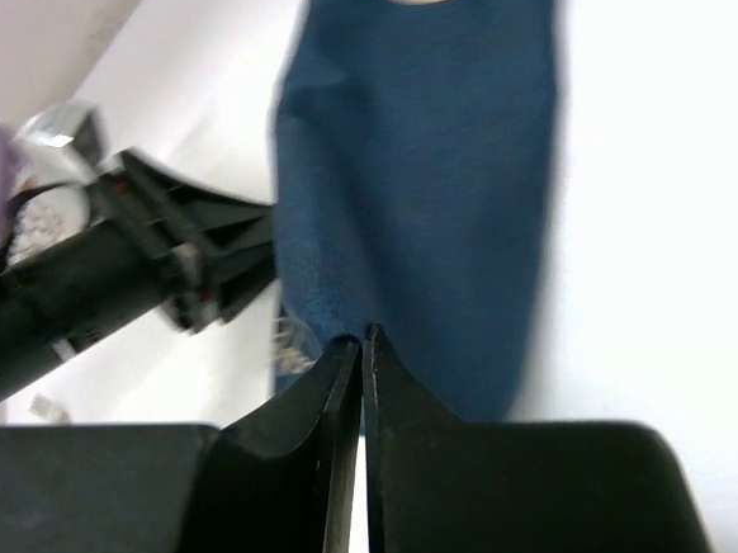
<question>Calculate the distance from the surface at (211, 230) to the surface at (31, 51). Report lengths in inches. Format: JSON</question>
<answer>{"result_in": 20.7}</answer>
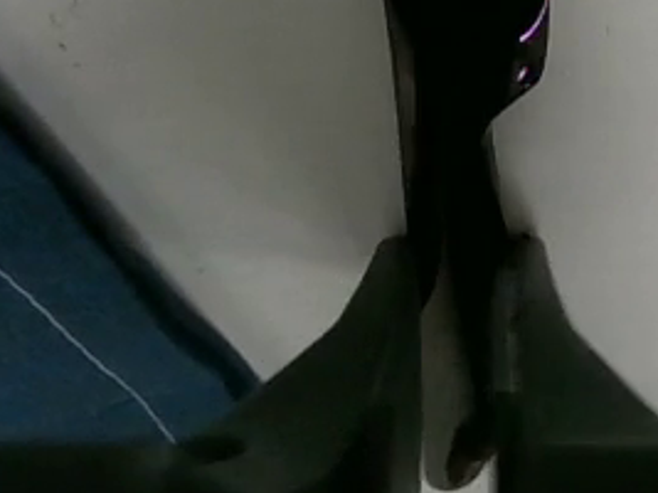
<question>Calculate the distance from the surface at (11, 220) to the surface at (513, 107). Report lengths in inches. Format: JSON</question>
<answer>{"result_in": 2.9}</answer>
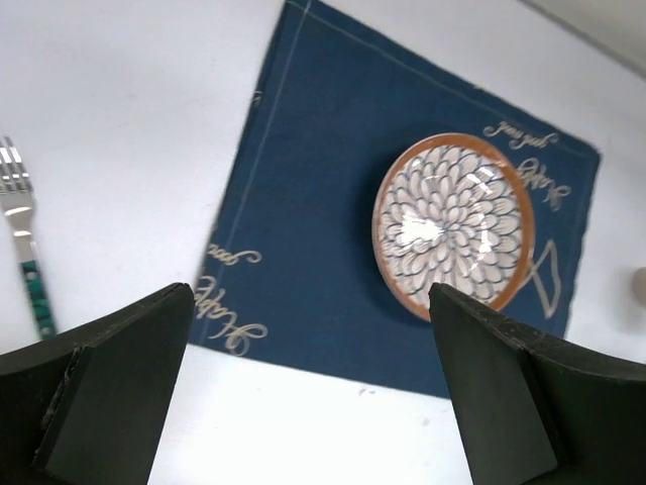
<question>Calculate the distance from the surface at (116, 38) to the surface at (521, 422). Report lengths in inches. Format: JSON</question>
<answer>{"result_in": 16.2}</answer>
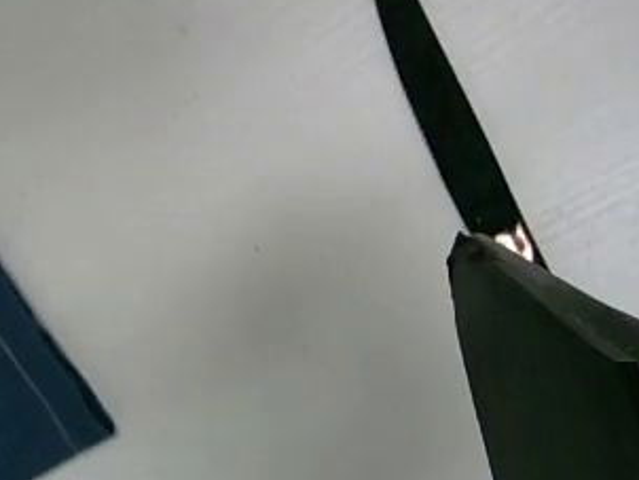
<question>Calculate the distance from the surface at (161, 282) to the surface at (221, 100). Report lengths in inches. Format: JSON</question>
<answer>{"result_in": 2.9}</answer>
